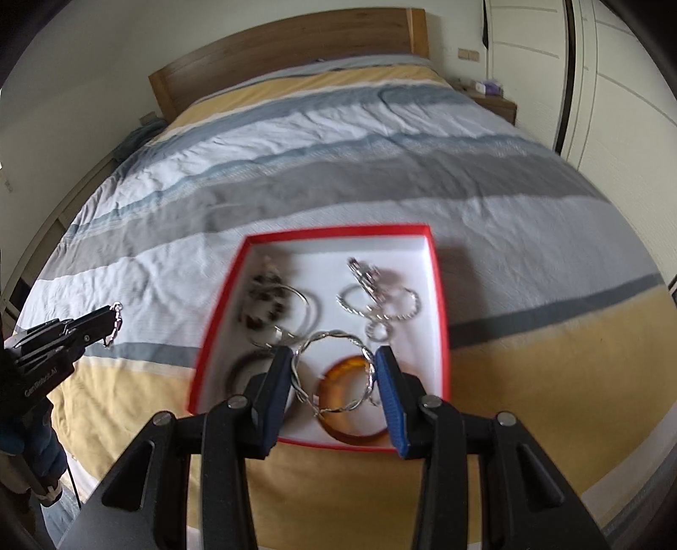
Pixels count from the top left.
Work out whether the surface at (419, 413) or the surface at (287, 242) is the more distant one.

In this photo, of the surface at (419, 413) and the surface at (287, 242), the more distant one is the surface at (287, 242).

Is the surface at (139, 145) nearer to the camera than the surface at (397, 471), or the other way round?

From the camera's viewpoint, the closer of the surface at (397, 471) and the surface at (139, 145) is the surface at (397, 471).

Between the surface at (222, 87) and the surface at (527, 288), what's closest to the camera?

Weighing the surface at (222, 87) against the surface at (527, 288) for camera distance, the nearer is the surface at (527, 288).

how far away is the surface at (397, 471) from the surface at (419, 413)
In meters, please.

The 3D distance between the surface at (419, 413) and the surface at (397, 471) comes to 0.129 meters.

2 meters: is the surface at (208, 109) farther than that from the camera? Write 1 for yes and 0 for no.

0

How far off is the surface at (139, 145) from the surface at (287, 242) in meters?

Measured point to point, the surface at (287, 242) and the surface at (139, 145) are 1.847 meters apart.

